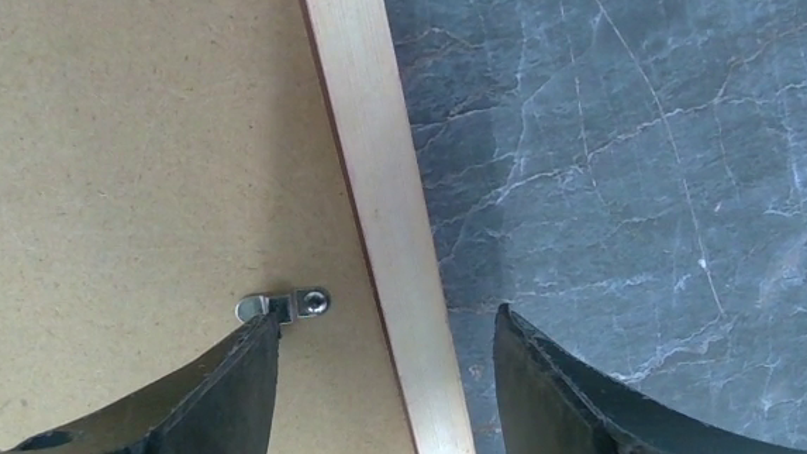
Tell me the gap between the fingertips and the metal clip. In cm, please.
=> 2.6
